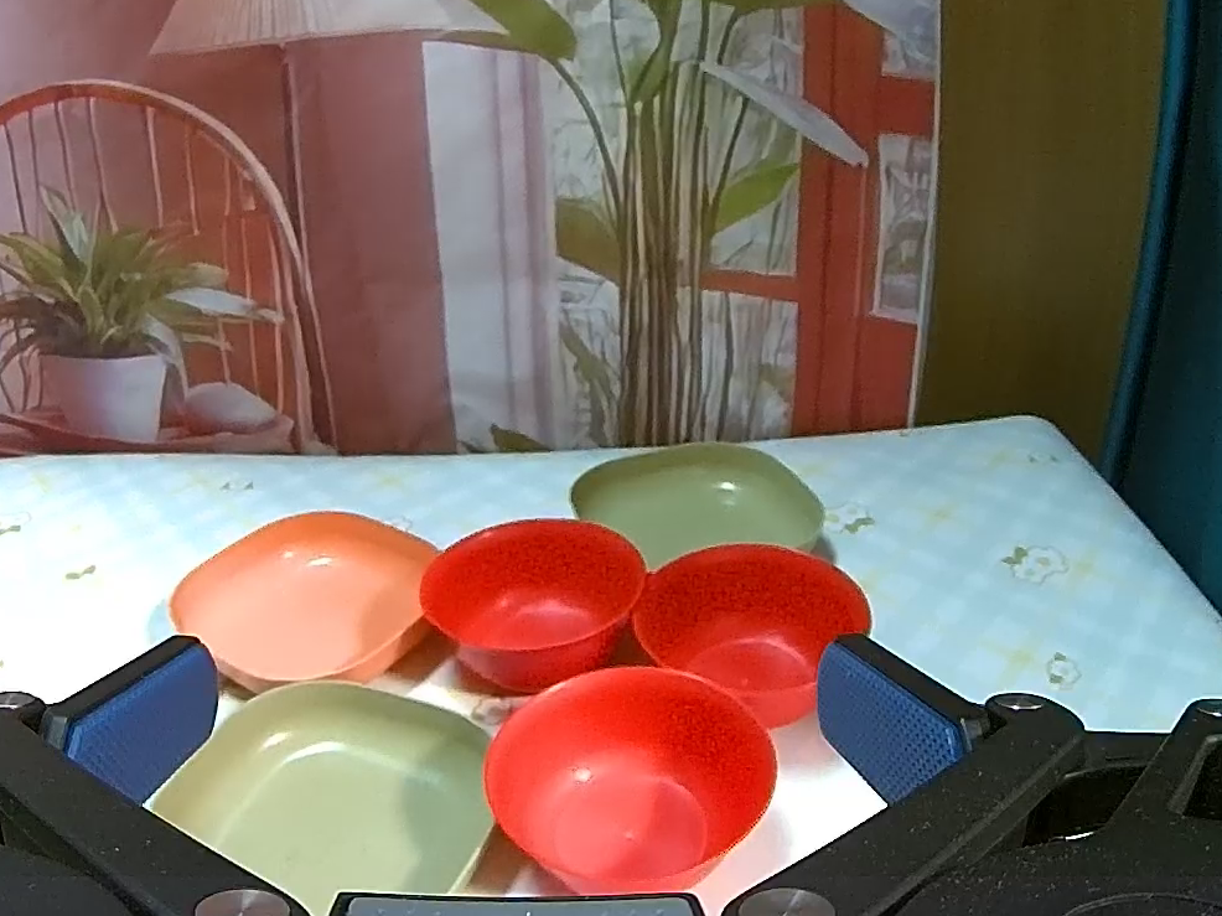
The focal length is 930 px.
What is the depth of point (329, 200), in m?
0.712
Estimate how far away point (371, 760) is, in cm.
41.8
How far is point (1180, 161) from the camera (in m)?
0.620
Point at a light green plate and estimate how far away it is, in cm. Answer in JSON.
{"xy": [335, 795], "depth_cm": 40.1}
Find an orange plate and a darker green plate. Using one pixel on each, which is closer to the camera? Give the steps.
Orange plate: pixel (307, 593), depth: about 54.8 cm
Darker green plate: pixel (694, 503), depth: about 61.3 cm
Comparison: 54.8 < 61.3
Closer: orange plate
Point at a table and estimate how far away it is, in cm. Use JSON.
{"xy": [1031, 537], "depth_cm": 54.2}
